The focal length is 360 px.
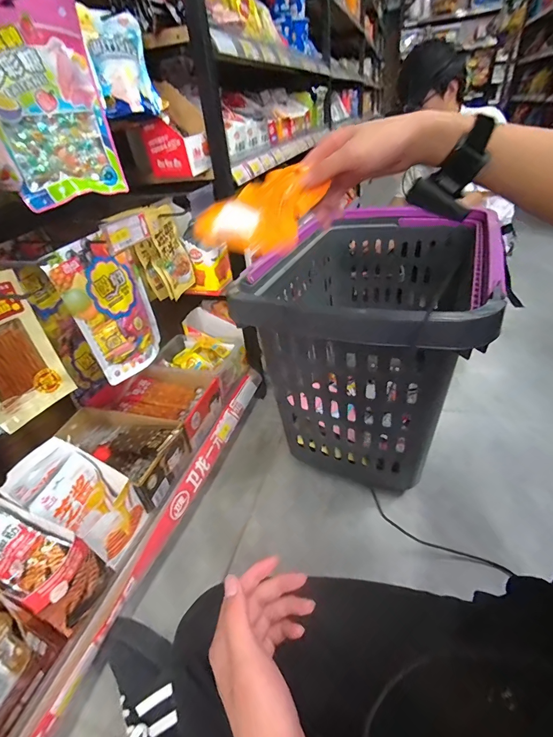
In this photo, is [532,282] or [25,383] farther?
[532,282]

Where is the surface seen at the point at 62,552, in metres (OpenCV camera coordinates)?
(-0.313, 0.269, 0.526)

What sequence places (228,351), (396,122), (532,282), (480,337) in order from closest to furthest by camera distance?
(396,122), (480,337), (228,351), (532,282)

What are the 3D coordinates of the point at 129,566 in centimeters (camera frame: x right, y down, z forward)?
(-24.2, 32.5, 59.1)

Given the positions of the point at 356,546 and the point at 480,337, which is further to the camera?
the point at 356,546

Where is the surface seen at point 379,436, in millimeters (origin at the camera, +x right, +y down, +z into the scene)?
(193, 126, 673)

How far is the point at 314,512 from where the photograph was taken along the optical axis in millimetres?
776

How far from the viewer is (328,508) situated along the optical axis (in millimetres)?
783

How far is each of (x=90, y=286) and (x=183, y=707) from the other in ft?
1.997

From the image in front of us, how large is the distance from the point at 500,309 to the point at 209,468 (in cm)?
61.0

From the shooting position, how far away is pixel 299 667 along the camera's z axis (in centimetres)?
46.1

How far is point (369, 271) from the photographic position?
1023 mm

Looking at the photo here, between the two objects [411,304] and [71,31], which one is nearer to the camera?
[71,31]

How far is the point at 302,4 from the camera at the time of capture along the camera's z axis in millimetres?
1219

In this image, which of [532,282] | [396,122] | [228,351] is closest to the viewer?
[396,122]

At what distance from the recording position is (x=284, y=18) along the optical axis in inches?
46.35

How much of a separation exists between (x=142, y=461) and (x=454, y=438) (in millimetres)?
725

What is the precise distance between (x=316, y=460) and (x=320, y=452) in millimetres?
31

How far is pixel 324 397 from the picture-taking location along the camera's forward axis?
657 mm

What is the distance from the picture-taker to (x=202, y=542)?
0.776 meters

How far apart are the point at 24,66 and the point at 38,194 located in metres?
0.169

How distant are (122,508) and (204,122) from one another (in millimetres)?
755

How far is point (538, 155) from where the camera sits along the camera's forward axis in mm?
350
